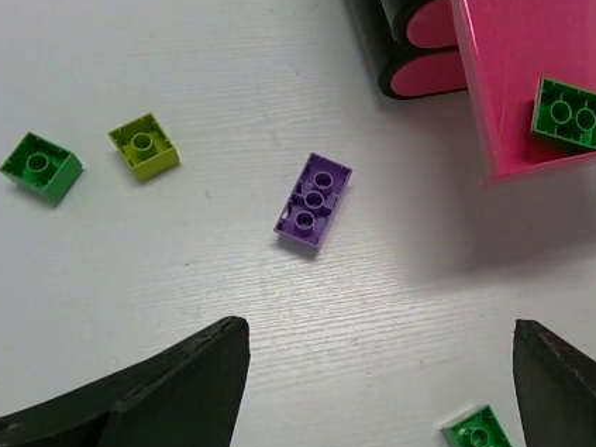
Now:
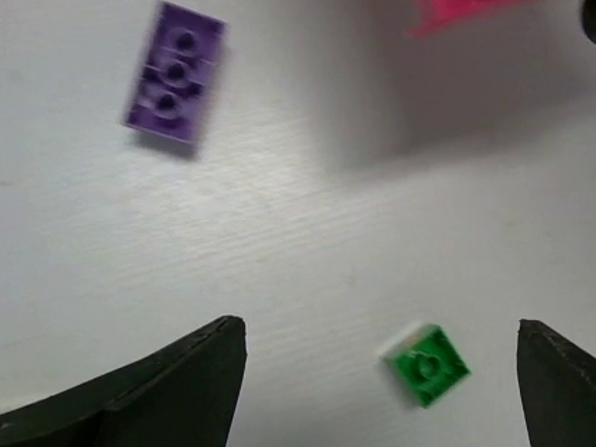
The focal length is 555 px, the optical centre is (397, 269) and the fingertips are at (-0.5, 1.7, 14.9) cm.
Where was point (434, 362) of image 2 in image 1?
[482, 435]
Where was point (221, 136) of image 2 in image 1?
[337, 245]
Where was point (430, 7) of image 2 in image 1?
[495, 168]
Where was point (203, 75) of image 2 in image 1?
[331, 203]
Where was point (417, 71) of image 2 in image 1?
[484, 212]
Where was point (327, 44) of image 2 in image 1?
[419, 189]
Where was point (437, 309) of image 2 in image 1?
[488, 393]
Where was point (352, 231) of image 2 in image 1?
[425, 325]
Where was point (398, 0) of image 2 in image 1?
[473, 162]
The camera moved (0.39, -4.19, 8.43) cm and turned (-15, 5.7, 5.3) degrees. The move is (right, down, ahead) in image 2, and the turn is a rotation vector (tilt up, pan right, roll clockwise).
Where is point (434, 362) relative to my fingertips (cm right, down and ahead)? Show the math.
In image 1: (482, 435)
Lens distortion: small
Corrected for the turn = (482, 435) rotated by (15, -5.7, -5.3) degrees = (431, 279)
Disparity in y = 279 − 362 = -83 px
Pixels from centre = 279 − 269 = 10 px
Depth = (focal length × move down − pixels from centre × move ahead) ÷ disparity = (555 × (-4.19) − 10 × 8.43) ÷ (-83) = (-2325.45 − 84.3) ÷ (-83) = -2409.75 ÷ (-83) = 29.0 cm
Right of the camera = (x − centre x) × depth ÷ focal length = (434 − 397) × 29.0 ÷ 555 = 1.9 cm
Down from the camera = (y − centre y) × depth ÷ focal length = (362 − 269) × 29.0 ÷ 555 = 4.9 cm
From the fingertips = (right, down, depth) − fingertips = (1.9, 4.9, 29.0) − (-0.5, 1.7, 14.9) = (2.4, 3.2, 14.1) cm
Would the fingertips close on that exact spot? no
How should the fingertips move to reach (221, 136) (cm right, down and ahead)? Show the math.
In image 1: (337, 245)
Lens distortion: small
Corrected for the turn = (337, 245) rotated by (15, -5.7, -5.3) degrees = (267, 102)
Disparity in x = 267 − 221 = 46 px
Pixels from centre = 267 − 397 = -130 px
Depth = (focal length × move right − pixels from centre × move ahead) ÷ disparity = (555 × 0.39 − (-130) × 8.43) ÷ 46 = (216.45 − (-1095.9)) ÷ 46 = 1312.35 ÷ 46 = 28.5 cm
Right of the camera = (x − centre x) × depth ÷ focal length = (221 − 397) × 28.5 ÷ 555 = -9.0 cm
Down from the camera = (y − centre y) × depth ÷ focal length = (136 − 269) × 28.5 ÷ 555 = -6.8 cm
From the fingertips = (right, down, depth) − fingertips = (-9.0, -6.8, 28.5) − (-0.5, 1.7, 14.9) = (-8.5, -8.5, 13.6) cm
Would the fingertips close on that exact spot? no
